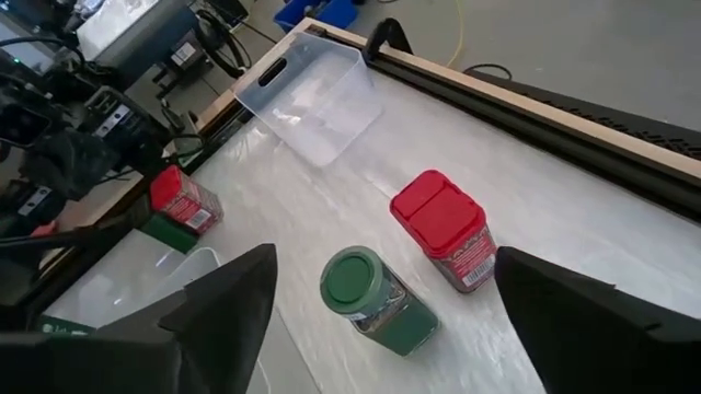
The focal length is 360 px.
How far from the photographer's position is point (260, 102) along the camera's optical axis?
0.600m

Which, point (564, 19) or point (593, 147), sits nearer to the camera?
point (593, 147)

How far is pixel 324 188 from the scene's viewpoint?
0.449m

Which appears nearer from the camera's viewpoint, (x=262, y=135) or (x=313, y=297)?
(x=313, y=297)

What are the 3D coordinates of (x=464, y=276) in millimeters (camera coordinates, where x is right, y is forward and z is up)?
(81, 263, -57)

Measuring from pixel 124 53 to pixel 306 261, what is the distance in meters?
0.733

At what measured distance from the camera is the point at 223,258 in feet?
1.533

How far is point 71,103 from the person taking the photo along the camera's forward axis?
1.421ft

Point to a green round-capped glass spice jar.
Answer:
(375, 299)

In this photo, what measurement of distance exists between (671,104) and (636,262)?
1.272 meters

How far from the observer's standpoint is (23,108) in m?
0.364

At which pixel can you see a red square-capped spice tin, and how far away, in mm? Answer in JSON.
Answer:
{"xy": [444, 230], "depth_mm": 240}

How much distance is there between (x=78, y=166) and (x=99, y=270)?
0.317 meters

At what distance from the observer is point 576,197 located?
0.292 meters

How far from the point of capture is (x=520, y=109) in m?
0.347

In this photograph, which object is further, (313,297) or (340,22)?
(340,22)

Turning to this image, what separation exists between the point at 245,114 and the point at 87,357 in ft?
2.179

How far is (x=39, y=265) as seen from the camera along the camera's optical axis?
72.5cm

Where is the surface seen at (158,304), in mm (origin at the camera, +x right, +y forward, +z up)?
(-38, 68, -20)
